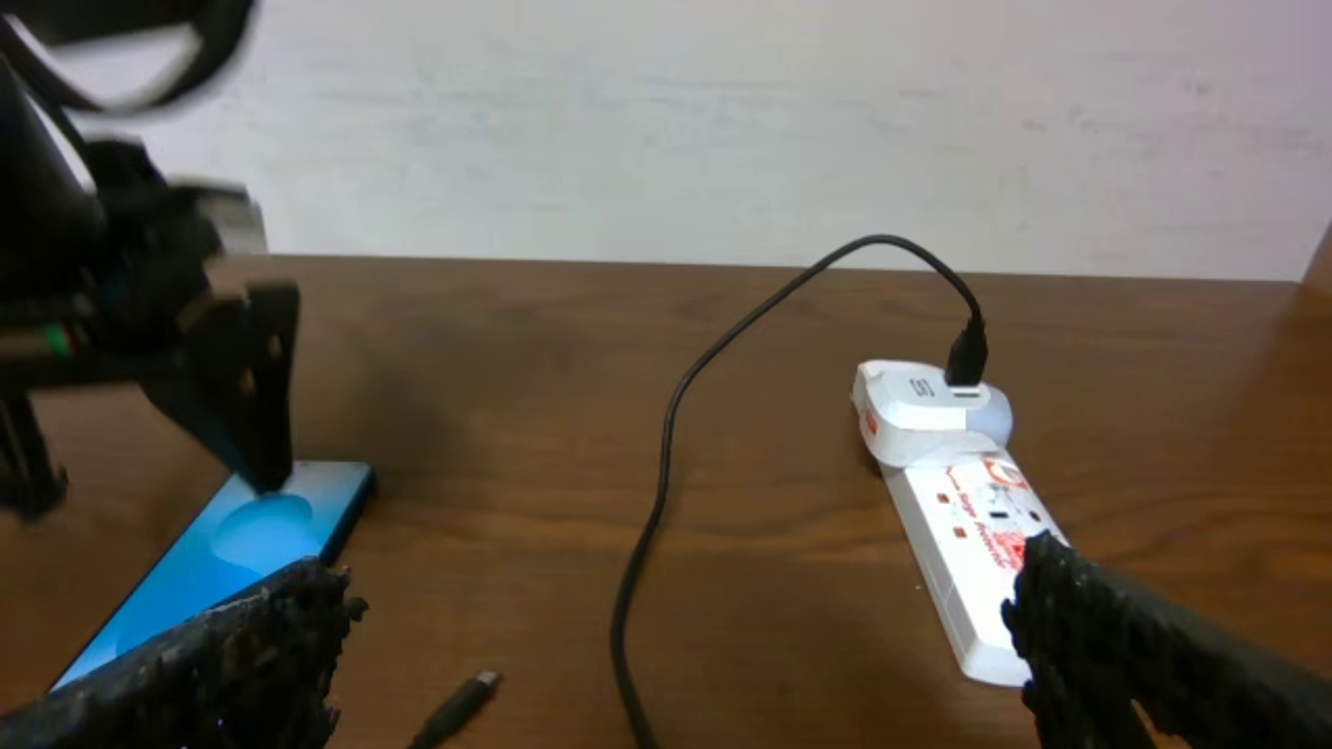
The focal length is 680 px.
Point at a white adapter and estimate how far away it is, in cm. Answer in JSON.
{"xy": [937, 427], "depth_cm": 32.6}
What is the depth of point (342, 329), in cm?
50.7
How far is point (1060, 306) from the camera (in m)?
0.547
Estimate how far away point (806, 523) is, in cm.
33.7
